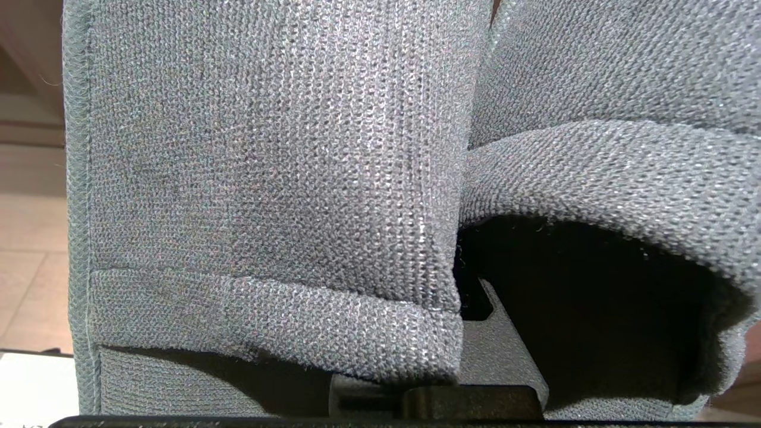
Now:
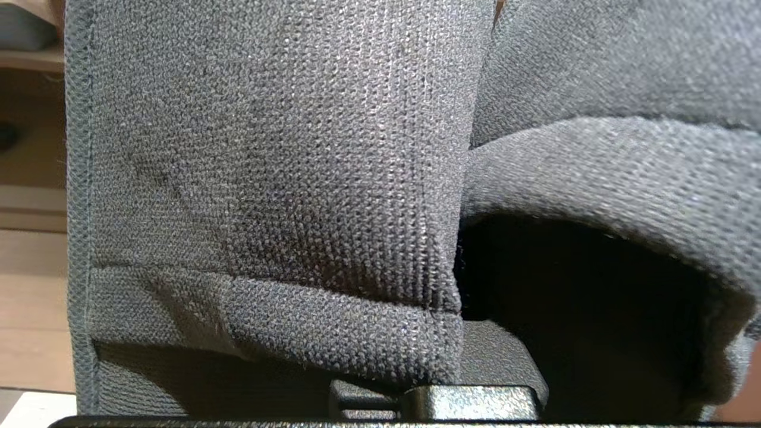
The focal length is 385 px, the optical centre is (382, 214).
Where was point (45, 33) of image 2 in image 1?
out of view
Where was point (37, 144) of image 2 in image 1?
out of view
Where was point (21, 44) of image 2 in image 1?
out of view
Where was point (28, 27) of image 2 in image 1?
out of view
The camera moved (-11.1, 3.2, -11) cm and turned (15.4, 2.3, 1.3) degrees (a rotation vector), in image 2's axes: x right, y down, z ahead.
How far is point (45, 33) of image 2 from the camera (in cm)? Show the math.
Match in image 1: out of view, so can't triangulate
Estimated depth ≈ 66.6 cm
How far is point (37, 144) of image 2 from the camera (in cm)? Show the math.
Match in image 1: out of view, so can't triangulate
Estimated depth ≈ 103.4 cm
